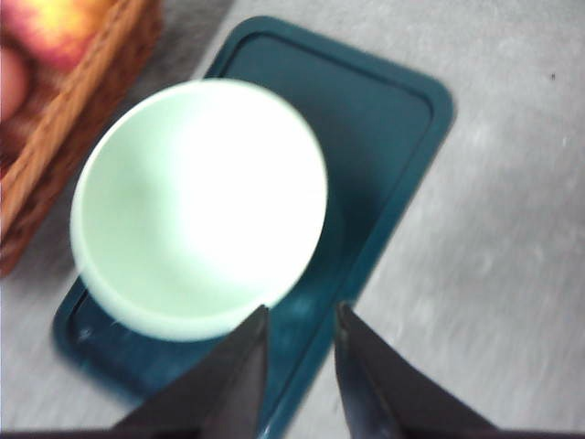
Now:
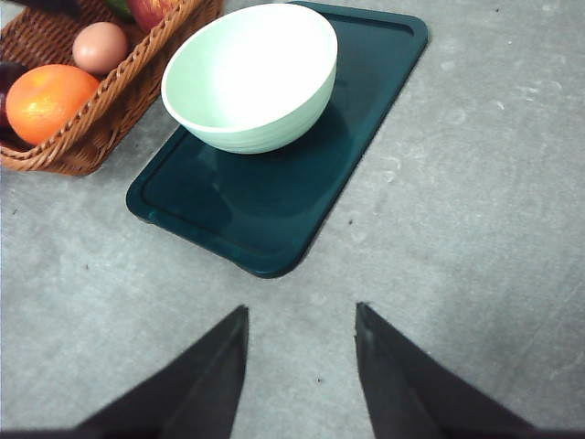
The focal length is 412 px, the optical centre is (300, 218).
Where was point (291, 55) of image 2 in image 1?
[260, 152]
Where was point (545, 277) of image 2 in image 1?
out of view
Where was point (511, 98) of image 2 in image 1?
[555, 244]
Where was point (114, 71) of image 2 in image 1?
[4, 185]
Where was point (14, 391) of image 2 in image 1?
out of view
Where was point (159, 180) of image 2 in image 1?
[90, 308]
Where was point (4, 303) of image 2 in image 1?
out of view
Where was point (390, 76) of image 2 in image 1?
[396, 182]
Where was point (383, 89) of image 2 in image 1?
[385, 205]
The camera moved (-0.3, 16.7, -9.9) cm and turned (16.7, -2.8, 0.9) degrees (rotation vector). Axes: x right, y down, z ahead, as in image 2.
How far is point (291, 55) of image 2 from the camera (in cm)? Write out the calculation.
In image 1: (260, 152)
Lens distortion: small
Corrected for the turn = (260, 152) rotated by (-16.7, 2.8, -0.9) degrees = (280, 273)
Shift in y = 273 - 55 = 218 px
Pixels from centre = 273 - 218 = 55 px
Depth = (focal length * move down - pixels from centre * move ahead) / shift = (412 * 16.7 - 55 * (-9.9)) / 218 = (6880.4 - (-544.5)) / 218 = 7424.9 / 218 = 34.1 cm
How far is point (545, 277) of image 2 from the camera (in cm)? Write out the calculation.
In image 1: out of view, so can't triangulate
Depth ~ 24.3 cm
